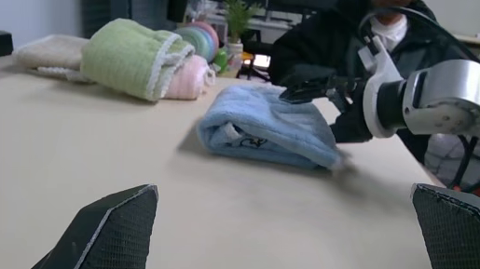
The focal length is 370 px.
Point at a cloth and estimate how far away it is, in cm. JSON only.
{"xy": [196, 74], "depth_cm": 57.0}
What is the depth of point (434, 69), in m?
0.331
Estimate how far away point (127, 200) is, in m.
0.083
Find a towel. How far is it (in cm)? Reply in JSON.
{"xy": [249, 124], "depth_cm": 37.3}
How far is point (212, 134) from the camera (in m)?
0.388
